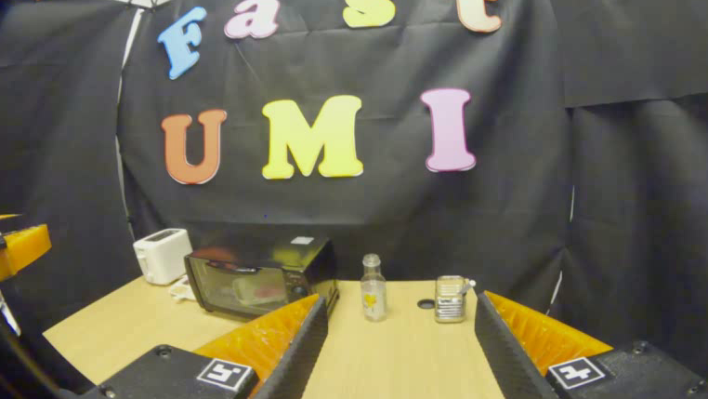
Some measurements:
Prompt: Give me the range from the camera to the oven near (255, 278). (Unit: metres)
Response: 0.625 metres.

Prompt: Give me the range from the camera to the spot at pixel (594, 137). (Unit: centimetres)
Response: 63.5 centimetres.

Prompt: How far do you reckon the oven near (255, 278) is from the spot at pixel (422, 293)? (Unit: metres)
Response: 0.445 metres.

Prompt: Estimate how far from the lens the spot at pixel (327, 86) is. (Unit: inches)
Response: 36.8 inches.

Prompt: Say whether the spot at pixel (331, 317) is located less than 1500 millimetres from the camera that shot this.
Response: Yes.

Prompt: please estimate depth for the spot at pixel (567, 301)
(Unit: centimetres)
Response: 75.4 centimetres.

